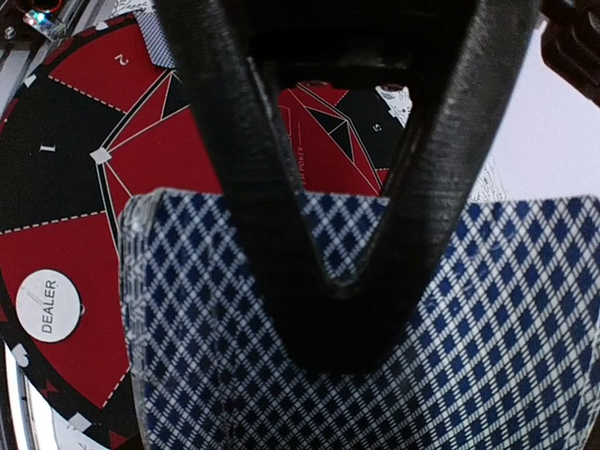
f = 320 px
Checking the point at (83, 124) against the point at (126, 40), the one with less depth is the point at (83, 124).
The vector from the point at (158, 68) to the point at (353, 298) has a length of 29 cm.
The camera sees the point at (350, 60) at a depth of 6 cm.
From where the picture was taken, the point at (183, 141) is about 25 cm away.
